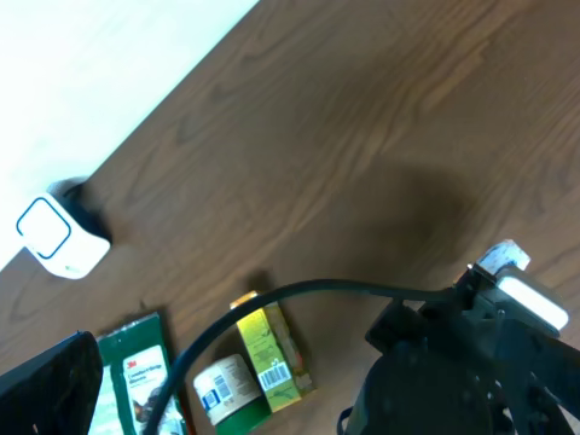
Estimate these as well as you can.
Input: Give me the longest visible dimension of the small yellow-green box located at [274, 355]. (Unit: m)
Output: 0.107 metres
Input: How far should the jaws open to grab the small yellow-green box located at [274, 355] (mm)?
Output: 56 millimetres
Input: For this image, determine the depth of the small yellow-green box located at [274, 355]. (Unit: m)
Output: 0.442 metres
